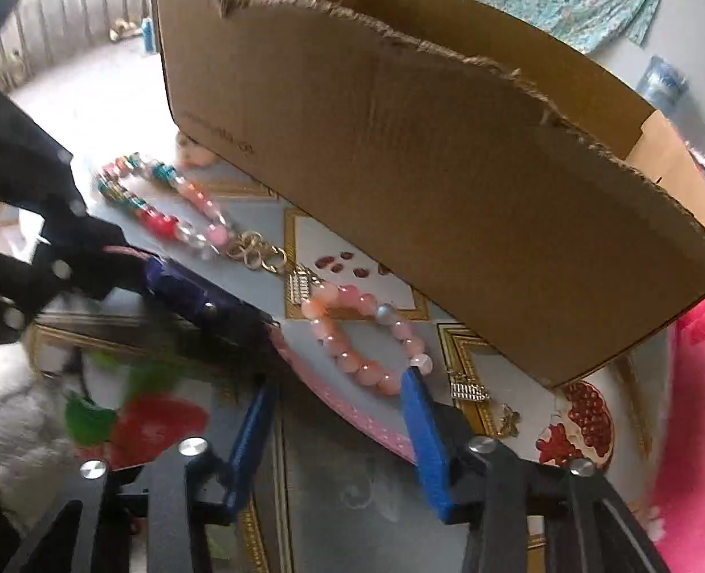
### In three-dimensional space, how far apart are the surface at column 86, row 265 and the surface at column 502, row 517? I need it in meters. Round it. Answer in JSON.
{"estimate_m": 0.17}

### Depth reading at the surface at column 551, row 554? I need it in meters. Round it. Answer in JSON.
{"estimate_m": 0.05}

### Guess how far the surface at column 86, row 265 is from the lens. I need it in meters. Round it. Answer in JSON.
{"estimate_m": 0.12}

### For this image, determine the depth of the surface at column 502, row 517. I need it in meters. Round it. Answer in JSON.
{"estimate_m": 0.05}

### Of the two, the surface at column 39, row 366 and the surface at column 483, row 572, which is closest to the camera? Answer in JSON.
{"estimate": "surface at column 483, row 572"}

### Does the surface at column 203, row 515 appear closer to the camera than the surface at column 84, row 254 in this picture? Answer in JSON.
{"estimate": true}

